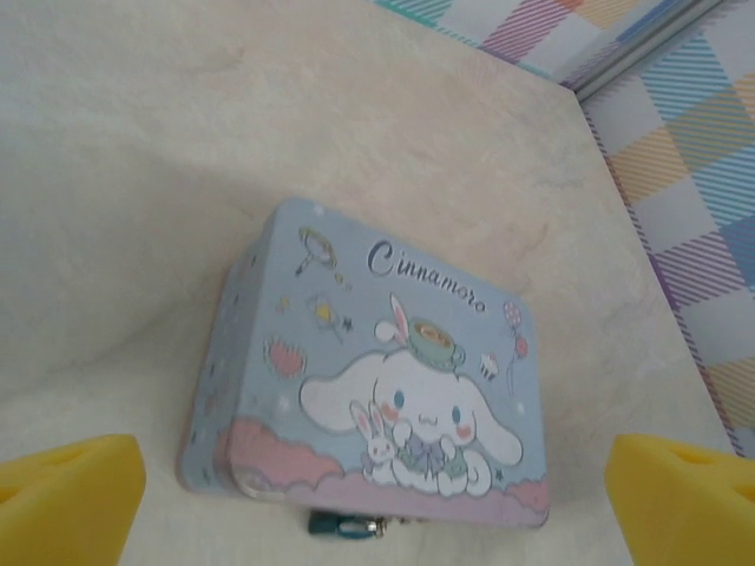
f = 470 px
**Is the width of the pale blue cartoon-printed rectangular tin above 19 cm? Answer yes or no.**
no

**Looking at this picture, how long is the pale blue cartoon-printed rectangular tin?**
about 18.1 cm

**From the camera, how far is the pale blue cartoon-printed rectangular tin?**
about 19.9 cm

